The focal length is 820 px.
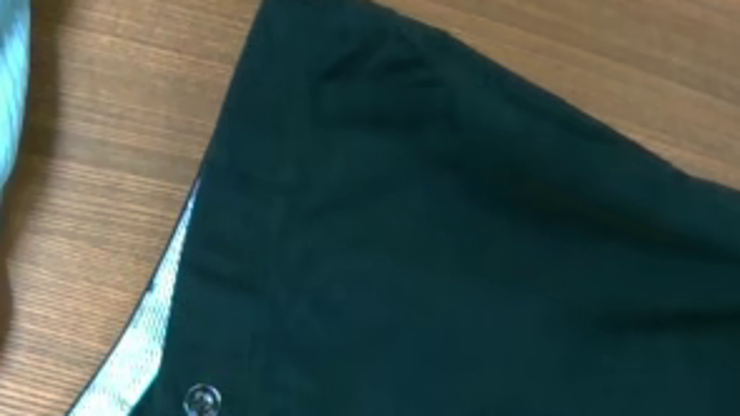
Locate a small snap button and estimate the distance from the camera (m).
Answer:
(204,404), 0.354 m

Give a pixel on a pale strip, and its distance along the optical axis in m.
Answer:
[131,364], 0.352 m

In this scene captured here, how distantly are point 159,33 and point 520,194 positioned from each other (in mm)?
203

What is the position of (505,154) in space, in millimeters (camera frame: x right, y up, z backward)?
(70, 29, -427)

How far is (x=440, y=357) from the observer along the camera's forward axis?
1.279ft

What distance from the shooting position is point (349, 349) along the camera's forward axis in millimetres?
378

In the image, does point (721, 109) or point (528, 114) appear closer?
point (528, 114)

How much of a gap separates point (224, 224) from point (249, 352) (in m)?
0.060

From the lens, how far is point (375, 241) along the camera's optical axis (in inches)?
15.69

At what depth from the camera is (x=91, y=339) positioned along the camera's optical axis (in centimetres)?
35.1

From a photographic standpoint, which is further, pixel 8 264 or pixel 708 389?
pixel 708 389

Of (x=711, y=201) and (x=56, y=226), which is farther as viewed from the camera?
(x=711, y=201)

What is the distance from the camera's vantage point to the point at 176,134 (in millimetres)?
389

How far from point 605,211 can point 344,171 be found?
14.3 cm

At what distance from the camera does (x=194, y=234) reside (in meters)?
0.375

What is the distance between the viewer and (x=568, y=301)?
0.419 m

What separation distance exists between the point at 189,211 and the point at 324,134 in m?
0.078

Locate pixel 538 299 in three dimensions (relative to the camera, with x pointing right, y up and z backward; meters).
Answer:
(0.084, -0.045, -0.414)

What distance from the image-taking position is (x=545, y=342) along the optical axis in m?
0.408
